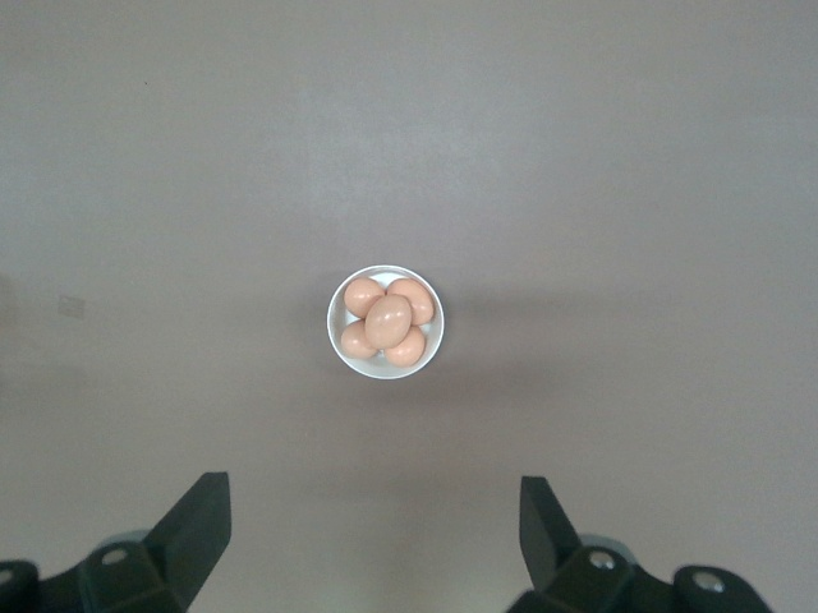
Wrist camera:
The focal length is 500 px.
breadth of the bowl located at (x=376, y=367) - 4.8 inches
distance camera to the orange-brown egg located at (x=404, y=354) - 20.0 inches
